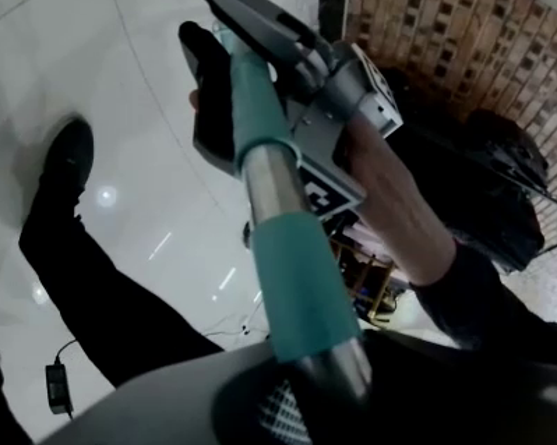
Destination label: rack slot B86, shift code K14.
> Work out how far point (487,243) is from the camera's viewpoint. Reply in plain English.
Depth: 48.3 cm.
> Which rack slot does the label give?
Rack slot B86
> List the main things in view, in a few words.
Pole, forearm, dark-clothed leg, shoe, floor, patterned brown wall
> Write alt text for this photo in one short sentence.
A teal and silver pole runs through the view above a pale floor, with a person's arm and dark-clothed leg nearby.
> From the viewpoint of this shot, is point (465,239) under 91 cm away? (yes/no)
yes
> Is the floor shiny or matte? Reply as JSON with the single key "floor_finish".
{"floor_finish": "shiny"}
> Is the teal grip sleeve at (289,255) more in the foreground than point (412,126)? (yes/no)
yes
